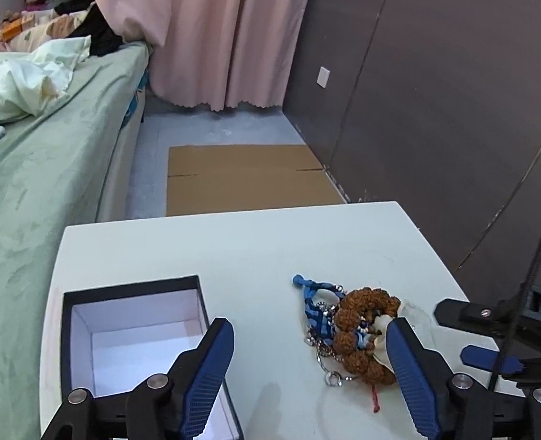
> How far does pixel (495, 403) lie from the point of view of this shot in millimetres? Tell me briefly.
Pixel (495, 403) sits about 49mm away.
> If you measured straight from pixel (69, 185) to pixel (495, 403) with a ruler, what would you get in millimetres? Tell me briefly.
Close to 476mm.
> Quick check: how far is pixel (363, 13) from pixel (243, 206) in millimetres? Tell me briefly.
approx 883mm
> Could you estimate how far pixel (69, 185) is from the camera in millimetres? Tell me briefly.
About 352mm from the camera.
> In this picture, how far from the camera is pixel (300, 59) in millimetres? Tell me briefly.
1442mm, roughly.
> Which object has the greater depth, pixel (299, 261) or pixel (363, 13)? Tell me briefly.
Pixel (363, 13) is the farther one.
> Camera-to-pixel (243, 206) range in millimetres? Tell me briefly.
The camera is 1032mm from pixel (243, 206).
> Let me check the distance from pixel (538, 140) to pixel (299, 261). Report lengths in millimetres. Tell me briefly.
They're about 558mm apart.
